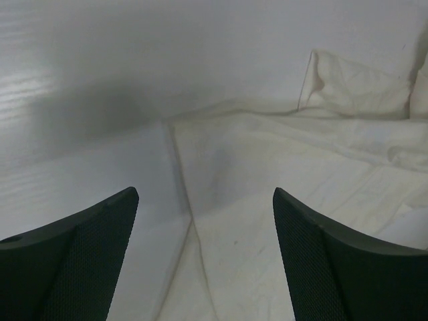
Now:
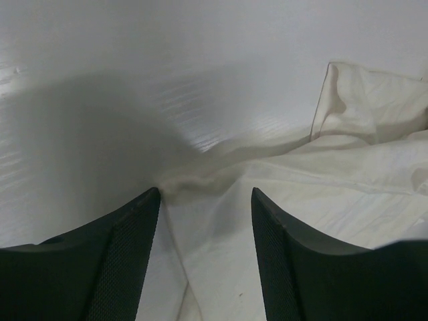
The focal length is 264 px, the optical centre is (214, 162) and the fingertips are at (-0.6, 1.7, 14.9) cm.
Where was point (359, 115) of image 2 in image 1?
[338, 94]
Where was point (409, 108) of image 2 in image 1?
[388, 100]
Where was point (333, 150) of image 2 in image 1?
[317, 119]
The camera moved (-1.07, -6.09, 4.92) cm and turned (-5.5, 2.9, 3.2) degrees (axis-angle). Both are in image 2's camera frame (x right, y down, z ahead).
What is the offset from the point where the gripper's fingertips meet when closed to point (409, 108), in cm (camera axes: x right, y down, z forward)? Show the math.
Match in image 1: (388, 100)
Lens distortion: small
Without the rotation = (388, 100) rotated by (5.5, -2.9, -3.2) degrees = (370, 66)
Disparity in y = 66 - 108 = -42 px
Pixels from centre = 66 - 162 = -96 px
Depth = (focal length * move down - pixels from centre * move ahead) / disparity = (264 * (-6.09) - (-96) * 4.92) / (-42) = (-1607.76 - (-472.32)) / (-42) = -1135.44 / (-42) = 27.0 cm
Right of the camera ~ 20.3 cm
Down from the camera ~ -5.7 cm
From the fingertips = (right, down, depth) - fingertips = (20.3, -5.7, 27.0) - (-0.6, 1.7, 14.9) = (20.9, -7.4, 12.1) cm
Between the fingers? no
